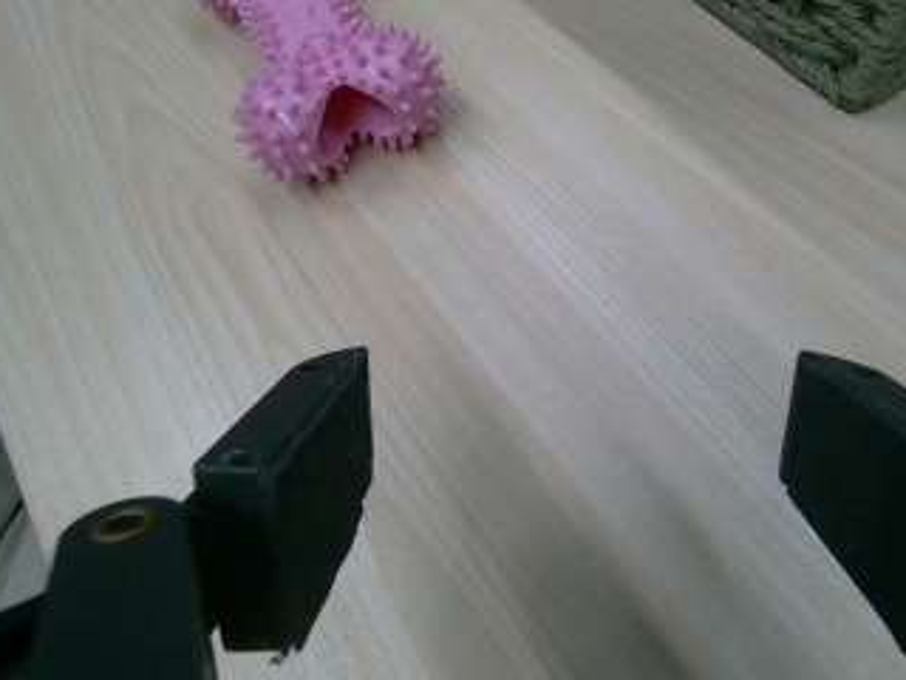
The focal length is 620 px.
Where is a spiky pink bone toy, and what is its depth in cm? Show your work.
Location: (343, 83)
Endpoints: (244, 92), (437, 92)
Apparent span = 437 - 244 = 193 px
Physical span ≈ 5.1 cm
Depth = focal length · physical span / apparent span = 620 · 5.1 / 193 = 16.4 cm
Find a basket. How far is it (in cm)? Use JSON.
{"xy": [856, 49], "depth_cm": 16.4}
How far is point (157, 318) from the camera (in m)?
0.166
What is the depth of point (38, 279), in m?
0.175
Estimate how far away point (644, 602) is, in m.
0.126
